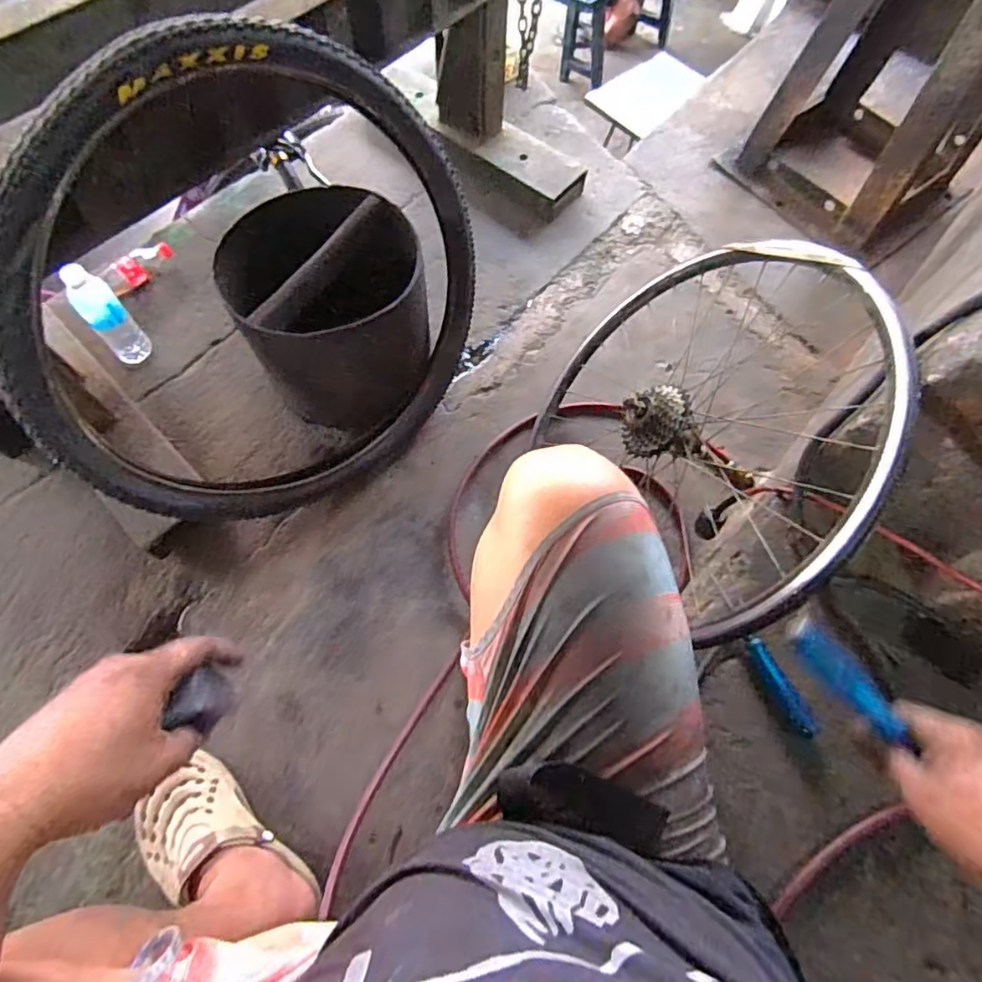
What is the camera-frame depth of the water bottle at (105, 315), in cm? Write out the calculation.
Opposite edges: (64, 266), (145, 362)
True size parallel to the image plane ≈ 22.0 cm
Size in the image = √((145 - 64)² + (362 - 266)²) = 126 px
Focal length ≈ 580 px
Depth = focal length × true size / size in the image = 580 × 22.0 / 126 = 101.3 cm
